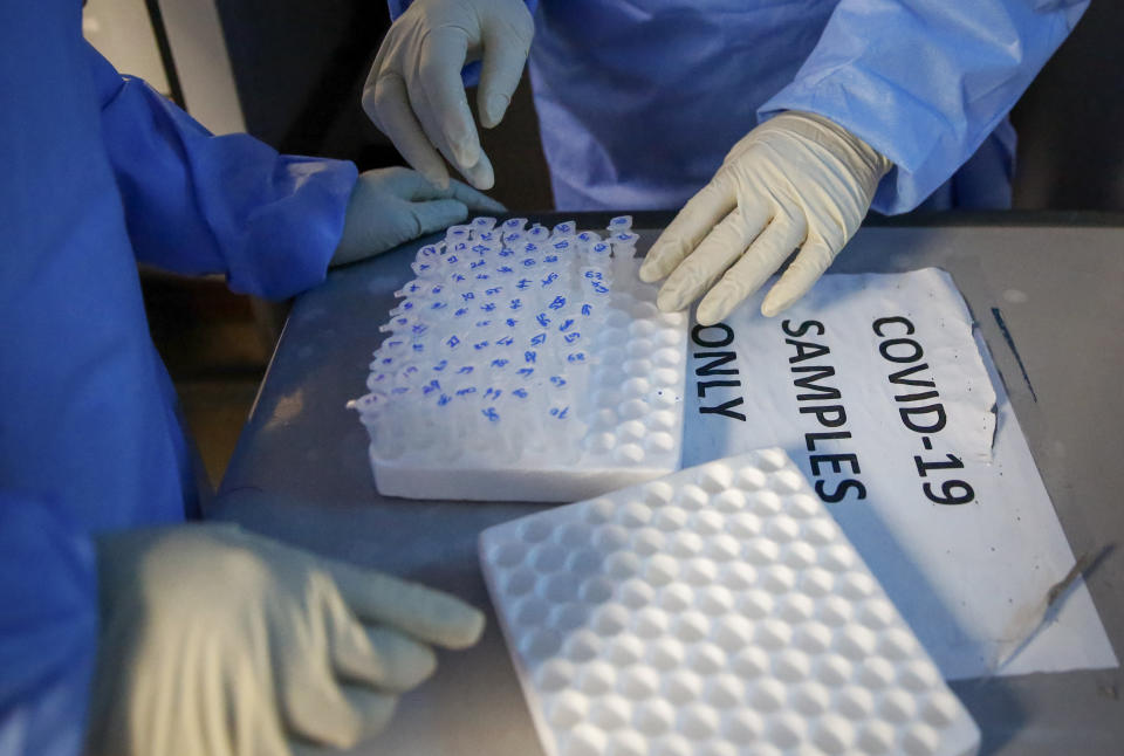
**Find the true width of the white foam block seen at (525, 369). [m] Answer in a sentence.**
It measures about 0.19 metres.

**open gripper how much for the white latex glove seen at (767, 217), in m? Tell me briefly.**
Something like 0.09 metres.

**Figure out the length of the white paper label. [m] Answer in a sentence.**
I'd say 0.27 metres.

